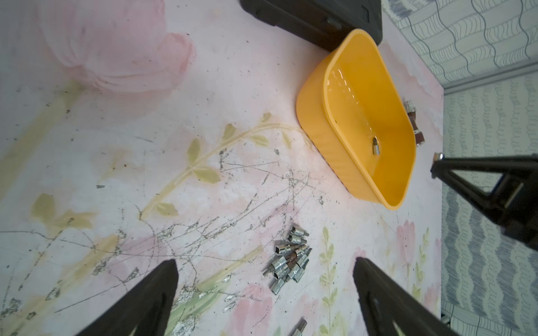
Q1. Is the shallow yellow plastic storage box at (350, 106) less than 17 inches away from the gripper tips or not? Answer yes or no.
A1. Yes.

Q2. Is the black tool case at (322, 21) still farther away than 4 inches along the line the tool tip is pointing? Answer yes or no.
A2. Yes.

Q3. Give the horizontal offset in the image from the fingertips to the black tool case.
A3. 2.9 inches to the right.

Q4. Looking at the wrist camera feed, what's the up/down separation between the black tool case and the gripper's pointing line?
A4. 5.2 inches up.

